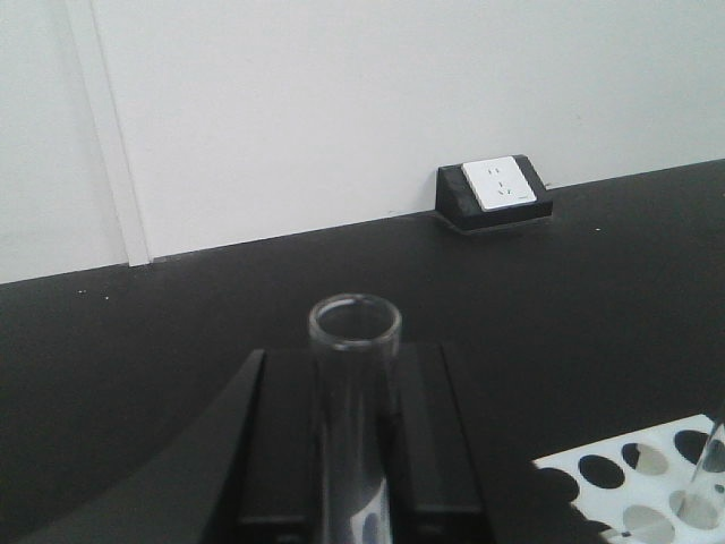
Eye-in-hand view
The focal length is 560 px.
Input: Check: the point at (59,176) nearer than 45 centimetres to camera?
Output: No
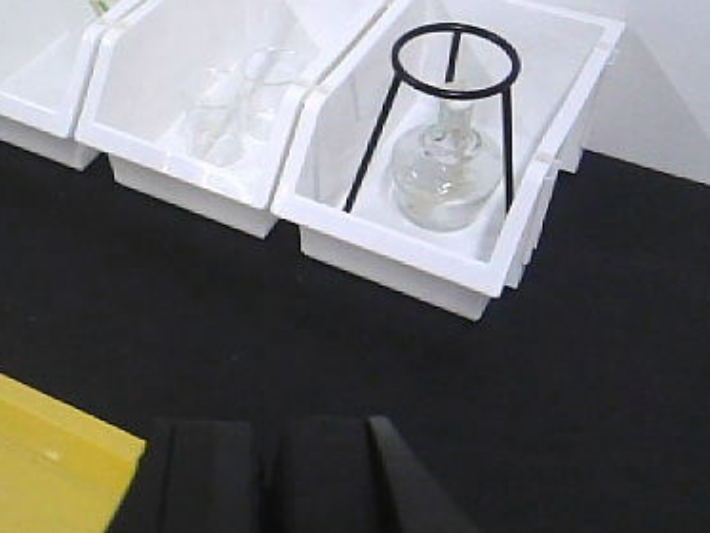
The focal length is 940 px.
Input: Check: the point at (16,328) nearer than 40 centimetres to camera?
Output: No
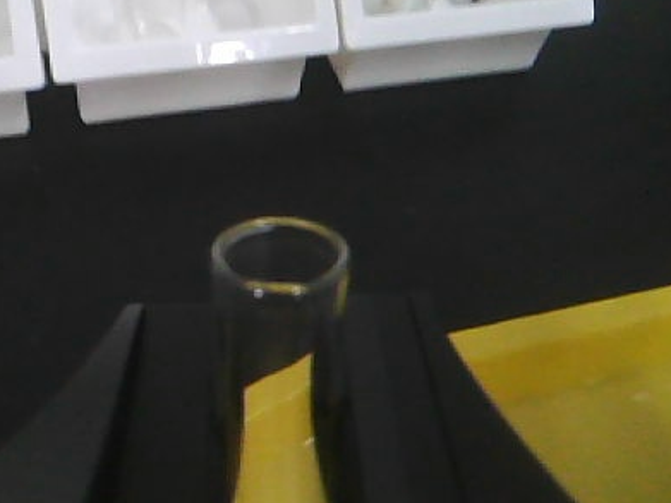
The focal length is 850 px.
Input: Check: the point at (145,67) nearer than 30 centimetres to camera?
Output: No
